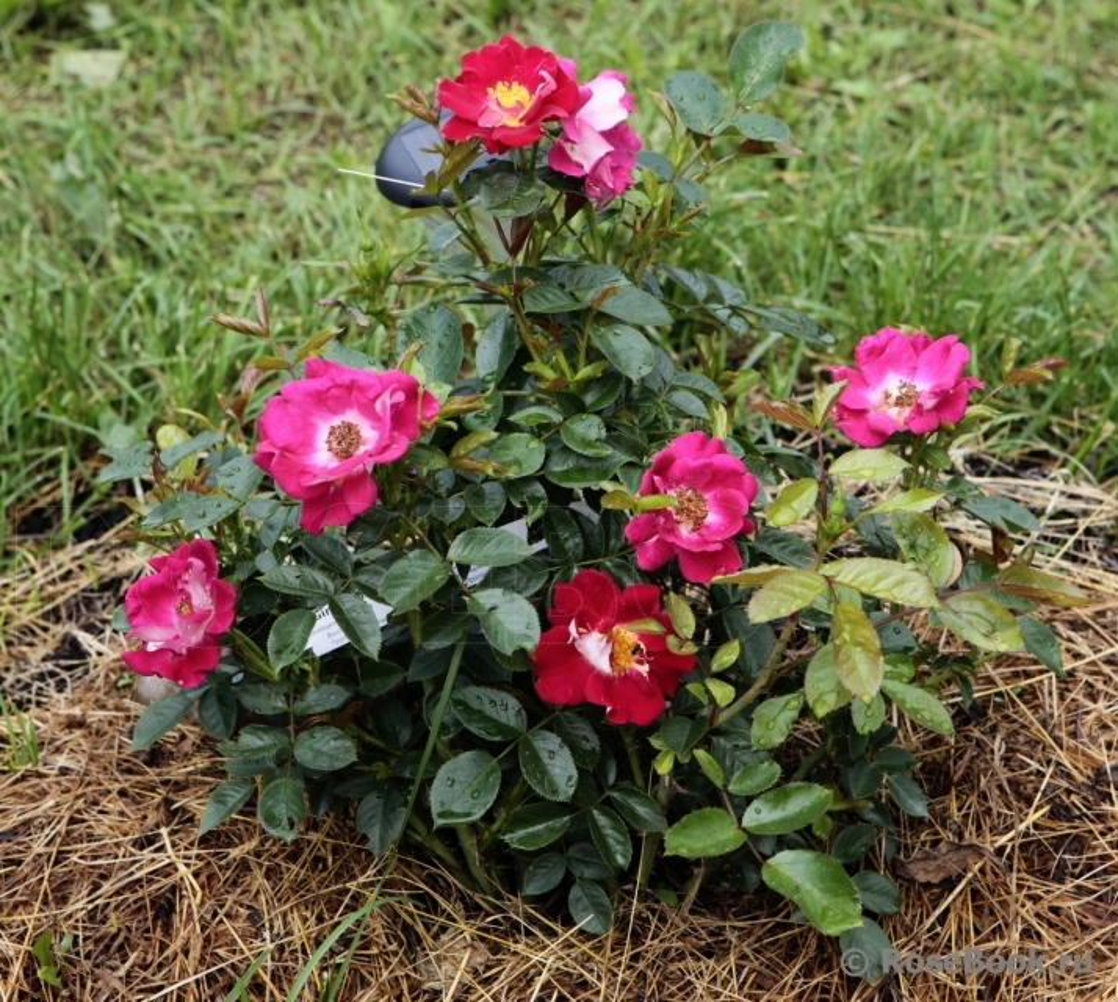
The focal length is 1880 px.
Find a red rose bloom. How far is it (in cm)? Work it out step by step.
Position in the image: (608, 650)
Endpoints: (555, 589), (663, 711)
Span in pixels = sqrt((663 - 555)**2 + (711 - 589)**2) = 163 px
Actual span ~ 7.4 cm
Depth = focal length * actual span / span in pixels = 1880 * 7.4 / 163 = 85.3 cm
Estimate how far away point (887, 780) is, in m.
0.909
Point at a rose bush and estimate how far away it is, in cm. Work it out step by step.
Position in the image: (580, 531)
Endpoints: (110, 453), (1057, 664)
Span in pixels = sqrt((1057 - 110)**2 + (664 - 453)**2) = 970 px
Actual span ~ 44.9 cm
Depth = focal length * actual span / span in pixels = 1880 * 44.9 / 970 = 87.0 cm
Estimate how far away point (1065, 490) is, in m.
1.163
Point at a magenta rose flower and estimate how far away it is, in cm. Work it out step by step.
Position in the image: (339, 437)
Endpoints: (284, 489), (406, 373)
Span in pixels = sqrt((406 - 284)**2 + (489 - 373)**2) = 168 px
Actual span ~ 7.1 cm
Depth = focal length * actual span / span in pixels = 1880 * 7.1 / 168 = 79.5 cm
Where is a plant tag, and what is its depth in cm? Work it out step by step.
Position in the image: (332, 630)
Endpoints: (307, 642), (390, 606)
Span in pixels = sqrt((390 - 307)**2 + (642 - 606)**2) = 90 px
Actual span ~ 4.3 cm
Depth = focal length * actual span / span in pixels = 1880 * 4.3 / 90 = 89.8 cm
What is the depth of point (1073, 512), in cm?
115.8
